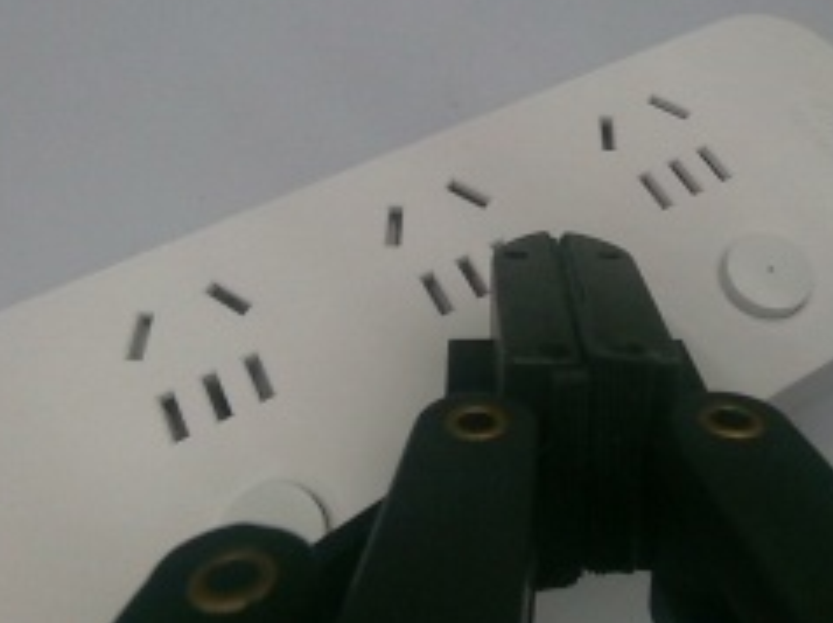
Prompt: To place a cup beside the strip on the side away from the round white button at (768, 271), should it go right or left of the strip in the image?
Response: left

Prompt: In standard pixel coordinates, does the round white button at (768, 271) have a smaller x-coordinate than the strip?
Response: no

